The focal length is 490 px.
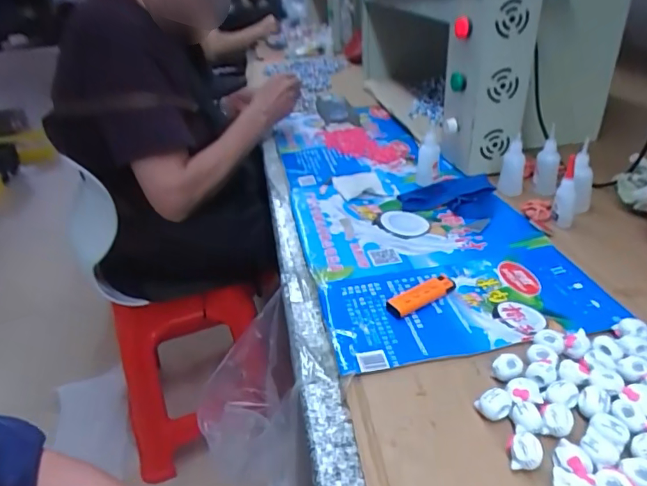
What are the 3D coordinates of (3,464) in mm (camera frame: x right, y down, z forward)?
(-192, 133, 293)

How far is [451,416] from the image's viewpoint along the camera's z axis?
0.398 m

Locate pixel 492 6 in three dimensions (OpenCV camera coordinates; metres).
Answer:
(0.228, -0.318, 0.656)

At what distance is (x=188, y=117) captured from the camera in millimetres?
797

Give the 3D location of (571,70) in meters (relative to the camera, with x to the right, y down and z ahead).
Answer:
(0.370, -0.258, 0.727)

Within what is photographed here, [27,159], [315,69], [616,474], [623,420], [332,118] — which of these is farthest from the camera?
[27,159]

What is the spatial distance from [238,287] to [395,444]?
635mm

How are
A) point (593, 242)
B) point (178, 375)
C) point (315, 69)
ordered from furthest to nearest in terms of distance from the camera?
point (178, 375), point (315, 69), point (593, 242)

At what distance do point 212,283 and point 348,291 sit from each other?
0.497m

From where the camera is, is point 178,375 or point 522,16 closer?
point 522,16

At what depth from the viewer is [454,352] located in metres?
0.452

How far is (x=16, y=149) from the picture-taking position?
244.5 centimetres

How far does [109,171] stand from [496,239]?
0.591 m

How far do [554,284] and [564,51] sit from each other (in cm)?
37.8

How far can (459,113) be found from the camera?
0.768m

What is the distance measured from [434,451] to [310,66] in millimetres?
1195

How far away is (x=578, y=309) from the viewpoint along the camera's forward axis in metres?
0.491

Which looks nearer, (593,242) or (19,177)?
(593,242)

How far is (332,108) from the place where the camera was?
39.45 inches

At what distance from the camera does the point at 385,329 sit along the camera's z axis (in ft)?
1.584

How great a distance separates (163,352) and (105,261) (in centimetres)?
67.1

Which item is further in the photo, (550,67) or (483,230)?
(550,67)

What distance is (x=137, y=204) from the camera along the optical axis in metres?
0.827
